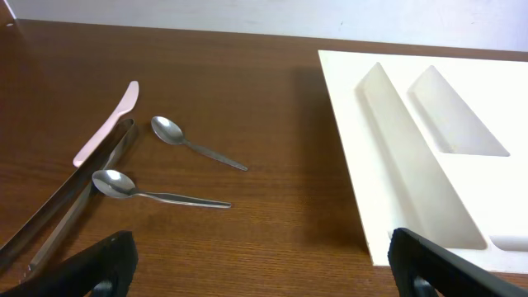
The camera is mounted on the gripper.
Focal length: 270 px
sideways offset of the small spoon seen at (167, 130) from fingertips (centimetres) = left: 11.9
the knife seen at (127, 103) offset left or right of the gripper (centimetres) = left: 19.7
fingertips to the small spoon seen at (167, 130) along approach axis (centimetres) = 23.3
the knife seen at (127, 103) approach depth from the fingertips (centimetres) = 30.0
